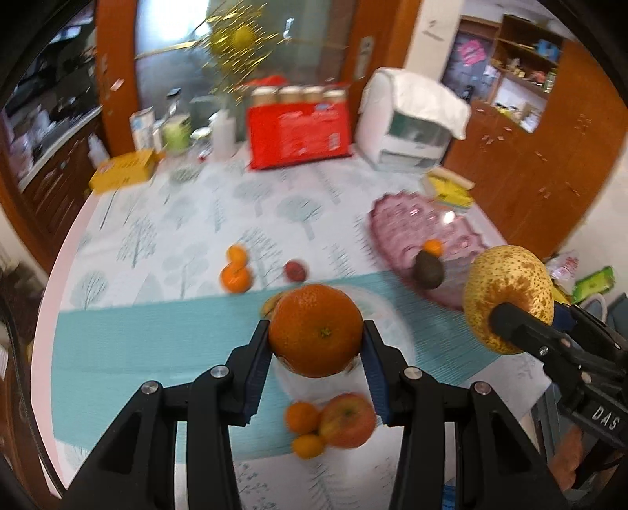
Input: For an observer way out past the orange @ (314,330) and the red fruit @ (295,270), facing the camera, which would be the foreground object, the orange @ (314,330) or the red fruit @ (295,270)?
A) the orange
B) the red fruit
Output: B
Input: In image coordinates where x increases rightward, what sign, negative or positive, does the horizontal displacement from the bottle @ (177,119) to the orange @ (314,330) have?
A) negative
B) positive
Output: B
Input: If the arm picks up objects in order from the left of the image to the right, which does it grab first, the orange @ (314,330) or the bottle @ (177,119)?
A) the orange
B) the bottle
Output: B
